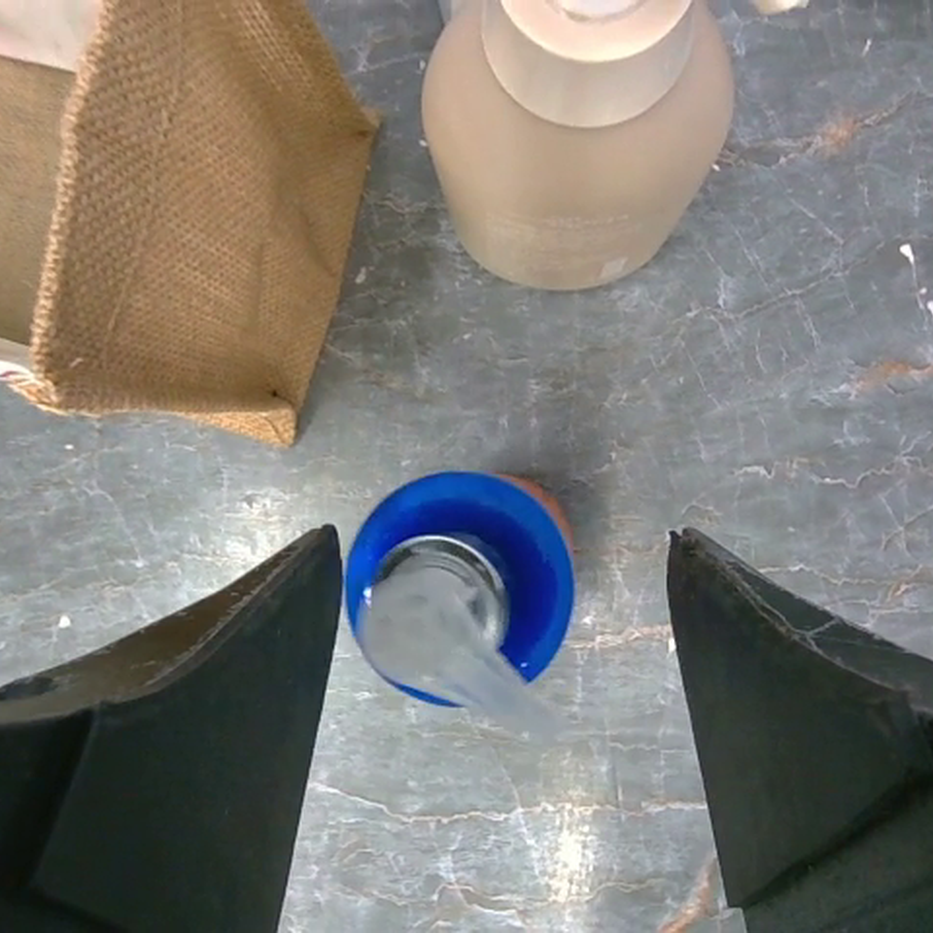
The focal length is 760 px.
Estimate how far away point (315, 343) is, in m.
0.302
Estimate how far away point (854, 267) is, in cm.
30.7
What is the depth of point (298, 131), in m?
0.252
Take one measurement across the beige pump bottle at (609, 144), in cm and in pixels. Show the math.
Real size ≈ 8.0 cm
Edges: (428, 144), (722, 144)
Apparent size = 722 - 428 = 294 px
